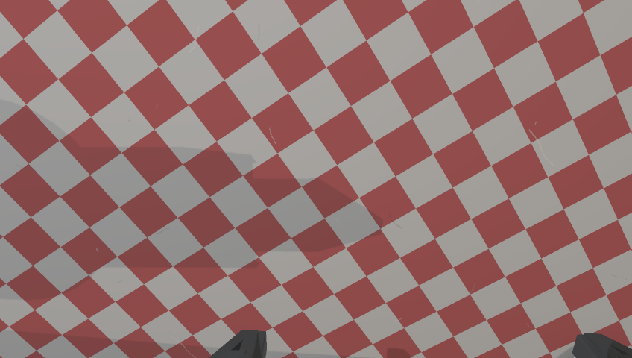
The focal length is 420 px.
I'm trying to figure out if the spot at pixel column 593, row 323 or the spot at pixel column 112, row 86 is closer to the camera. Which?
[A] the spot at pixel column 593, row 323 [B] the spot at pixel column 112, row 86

B

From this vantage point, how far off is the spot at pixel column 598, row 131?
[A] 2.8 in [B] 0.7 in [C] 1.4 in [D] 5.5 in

D

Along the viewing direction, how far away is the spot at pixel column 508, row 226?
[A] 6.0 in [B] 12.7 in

A

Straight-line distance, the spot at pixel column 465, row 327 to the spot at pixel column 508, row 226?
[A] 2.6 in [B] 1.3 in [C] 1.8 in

C

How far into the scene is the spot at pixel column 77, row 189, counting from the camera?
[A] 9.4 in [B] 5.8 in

B

